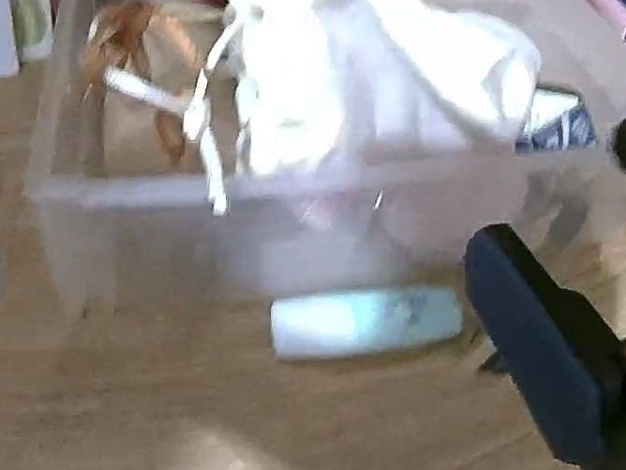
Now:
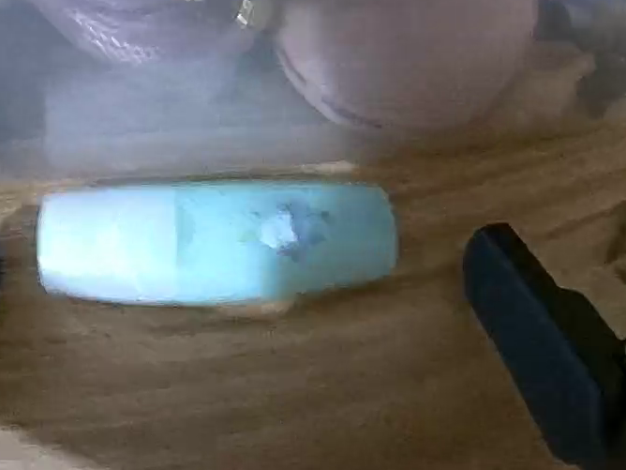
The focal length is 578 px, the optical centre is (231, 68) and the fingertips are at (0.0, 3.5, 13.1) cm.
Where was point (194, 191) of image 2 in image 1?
[353, 295]
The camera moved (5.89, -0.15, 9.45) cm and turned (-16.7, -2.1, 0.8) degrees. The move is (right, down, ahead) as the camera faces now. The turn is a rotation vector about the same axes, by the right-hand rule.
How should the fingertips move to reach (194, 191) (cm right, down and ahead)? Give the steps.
Same point in image 1: (353, 295)
Lens distortion: too large to triangulate
Depth by eye ~ 11.1 cm
Right of the camera = (x - centre x) * depth / focal length = (194 - 231) * 11.1 / 578 = -0.7 cm
Down from the camera = (y - centre y) * depth / focal length = (191 - 68) * 11.1 / 578 = 2.4 cm
Offset = (right, down, depth) - fingertips = (-0.7, 2.4, 11.1) - (0.0, 3.5, 13.1) = (-0.7, -1.1, -2.0) cm
Is that point where the fingertips would close? maybe
